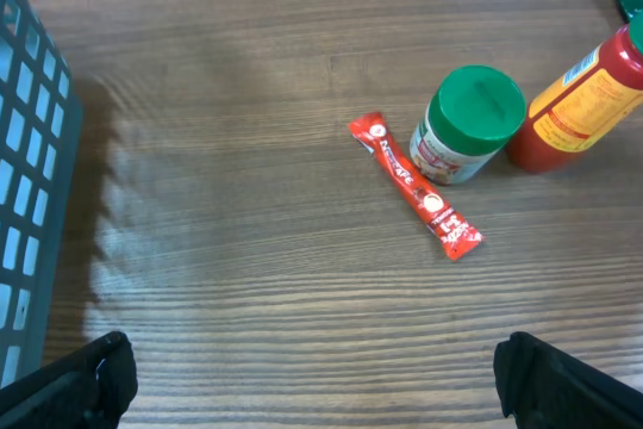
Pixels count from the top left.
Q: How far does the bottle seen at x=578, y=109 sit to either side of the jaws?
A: right by 188mm
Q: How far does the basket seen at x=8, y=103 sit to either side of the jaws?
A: left by 197mm
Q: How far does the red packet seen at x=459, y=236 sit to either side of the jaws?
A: right by 116mm
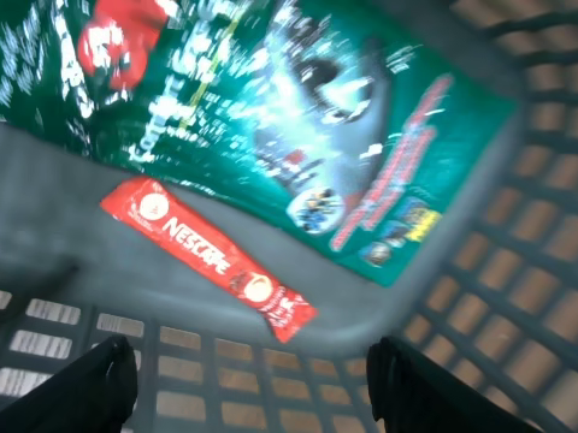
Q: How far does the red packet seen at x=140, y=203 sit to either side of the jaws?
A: left by 63mm
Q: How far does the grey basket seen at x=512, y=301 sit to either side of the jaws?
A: right by 151mm
